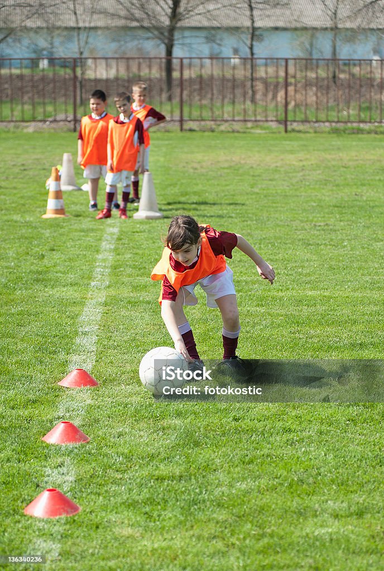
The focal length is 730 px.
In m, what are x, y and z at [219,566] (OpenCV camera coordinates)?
(0.10, 1.04, 2.71)

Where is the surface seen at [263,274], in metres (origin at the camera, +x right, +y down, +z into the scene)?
(0.47, -0.07, 4.77)

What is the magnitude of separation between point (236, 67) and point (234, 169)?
2310 cm

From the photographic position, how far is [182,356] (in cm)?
425

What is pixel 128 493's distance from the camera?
3203 millimetres

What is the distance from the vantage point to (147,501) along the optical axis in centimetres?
314

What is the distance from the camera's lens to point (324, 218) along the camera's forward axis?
33.9ft

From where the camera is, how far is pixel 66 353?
5.08 m

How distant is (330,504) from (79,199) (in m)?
9.77

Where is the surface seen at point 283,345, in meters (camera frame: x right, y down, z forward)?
(0.65, 0.43, 5.20)

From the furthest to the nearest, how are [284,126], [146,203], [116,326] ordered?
[284,126]
[146,203]
[116,326]

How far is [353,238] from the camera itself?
904 cm

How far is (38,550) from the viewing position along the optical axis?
2.79 m

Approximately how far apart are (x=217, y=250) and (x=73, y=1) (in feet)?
112

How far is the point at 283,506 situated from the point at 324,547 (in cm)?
31

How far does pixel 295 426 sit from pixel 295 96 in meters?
22.4

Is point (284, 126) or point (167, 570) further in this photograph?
point (284, 126)

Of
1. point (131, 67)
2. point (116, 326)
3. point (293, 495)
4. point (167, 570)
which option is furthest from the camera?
point (131, 67)

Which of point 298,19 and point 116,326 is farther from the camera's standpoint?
point 298,19

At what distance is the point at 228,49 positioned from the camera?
48.8 metres

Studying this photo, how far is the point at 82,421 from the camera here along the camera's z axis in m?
3.95

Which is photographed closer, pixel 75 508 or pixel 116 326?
pixel 75 508

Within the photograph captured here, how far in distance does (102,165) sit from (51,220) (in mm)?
1540
